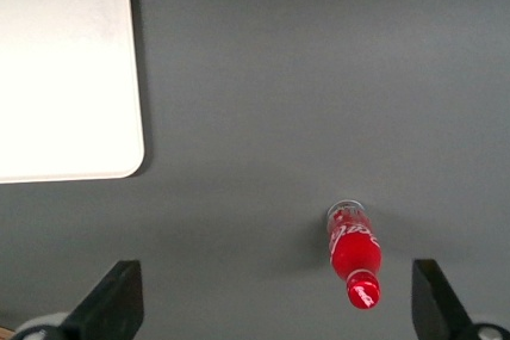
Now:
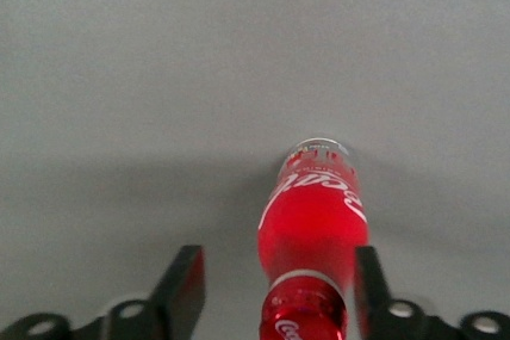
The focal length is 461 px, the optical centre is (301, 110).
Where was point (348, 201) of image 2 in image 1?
[372, 239]
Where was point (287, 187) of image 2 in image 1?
[343, 234]
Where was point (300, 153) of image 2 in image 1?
[340, 211]
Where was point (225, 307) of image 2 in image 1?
[295, 298]
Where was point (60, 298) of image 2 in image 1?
[196, 298]
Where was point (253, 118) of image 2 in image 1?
[310, 190]
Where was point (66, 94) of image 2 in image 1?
[202, 180]
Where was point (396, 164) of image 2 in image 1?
[389, 212]
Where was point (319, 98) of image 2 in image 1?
[346, 178]
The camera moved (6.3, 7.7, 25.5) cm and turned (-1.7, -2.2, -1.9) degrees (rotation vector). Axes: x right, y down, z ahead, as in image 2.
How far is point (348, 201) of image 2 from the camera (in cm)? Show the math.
In image 1: (372, 239)
Lens distortion: small
Without the rotation = (372, 239) rotated by (1.7, 2.2, 1.9) degrees = (386, 228)
Parallax in x = 386 - 348 = 38 px
Pixels from centre = 386 - 301 = 85 px
Depth = (focal length · move right - pixels from centre · move ahead) / parallax = (461 · 6.3 - 85 · 25.5) / 38 = (2904.3 - 2167.5) / 38 = 736.8 / 38 = 19.4 cm
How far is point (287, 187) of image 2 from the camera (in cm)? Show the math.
In image 1: (343, 234)
Lens distortion: small
Without the rotation = (343, 234) rotated by (1.7, 2.2, 1.9) degrees = (357, 222)
Parallax in x = 357 - 287 = 70 px
Pixels from centre = 357 - 301 = 56 px
Depth = (focal length · move right - pixels from centre · move ahead) / parallax = (461 · 6.3 - 56 · 25.5) / 70 = (2904.3 - 1428) / 70 = 1476.3 / 70 = 21.1 cm
